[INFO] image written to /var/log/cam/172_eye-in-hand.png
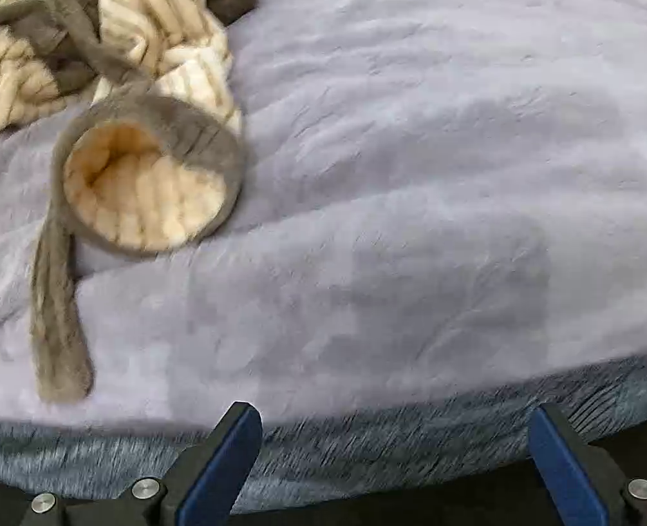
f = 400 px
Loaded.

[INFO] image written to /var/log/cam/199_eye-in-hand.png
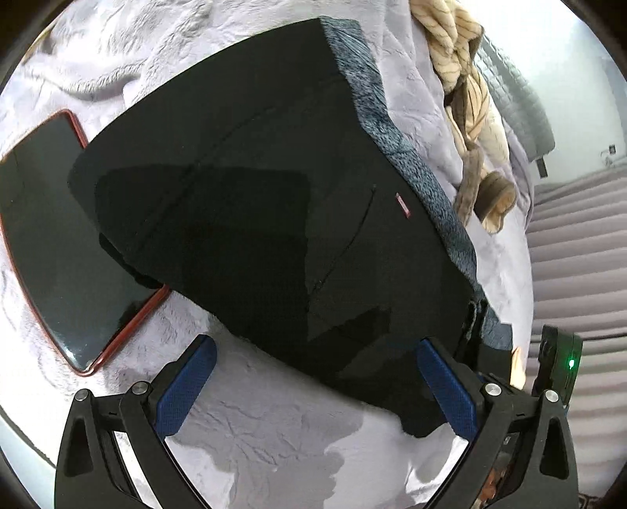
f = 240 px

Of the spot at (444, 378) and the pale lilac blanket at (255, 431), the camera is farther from the pale lilac blanket at (255, 431).
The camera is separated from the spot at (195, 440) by 9.2 centimeters.
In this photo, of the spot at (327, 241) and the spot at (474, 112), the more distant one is the spot at (474, 112).
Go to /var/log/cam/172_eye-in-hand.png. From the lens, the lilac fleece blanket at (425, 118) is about 26.2 centimeters away.
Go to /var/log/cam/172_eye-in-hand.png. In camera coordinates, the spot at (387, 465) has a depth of 16.8 centimeters.
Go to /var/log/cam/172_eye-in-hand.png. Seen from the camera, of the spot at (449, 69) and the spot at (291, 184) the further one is the spot at (449, 69).
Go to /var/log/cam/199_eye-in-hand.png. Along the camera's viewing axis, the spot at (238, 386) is 11.2 centimeters out.
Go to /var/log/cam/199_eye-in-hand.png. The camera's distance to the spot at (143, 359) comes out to 8.9 centimeters.
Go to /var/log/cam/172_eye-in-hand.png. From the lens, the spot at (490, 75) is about 28.8 centimeters away.
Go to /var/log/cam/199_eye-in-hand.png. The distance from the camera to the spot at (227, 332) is 11.6 centimeters.
